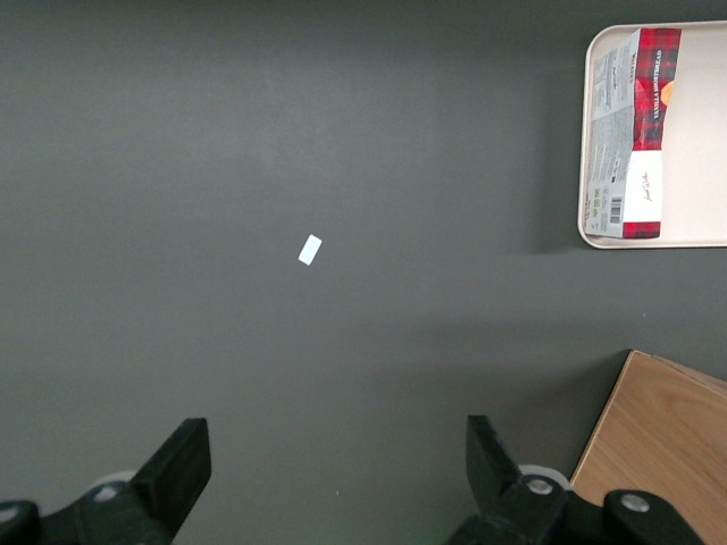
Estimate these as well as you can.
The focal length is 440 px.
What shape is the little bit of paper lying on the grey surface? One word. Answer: Rectangular
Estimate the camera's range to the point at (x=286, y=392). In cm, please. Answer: 60.7 cm
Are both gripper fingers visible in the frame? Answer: Yes, two black fingers show along the bottom edge.
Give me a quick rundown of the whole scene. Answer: A dark grey surface with a small white scrap near the middle and a pale tray at the upper right holding a red plaid and white shortbread box. A wooden object pokes in at the lower right. Two black gripper fingers reach in from the bottom.
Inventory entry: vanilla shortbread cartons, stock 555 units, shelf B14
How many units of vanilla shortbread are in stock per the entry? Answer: The entry lists 555 units in stock.
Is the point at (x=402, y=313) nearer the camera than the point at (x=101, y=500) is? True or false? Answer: false
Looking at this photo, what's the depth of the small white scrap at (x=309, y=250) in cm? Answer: 57.7 cm
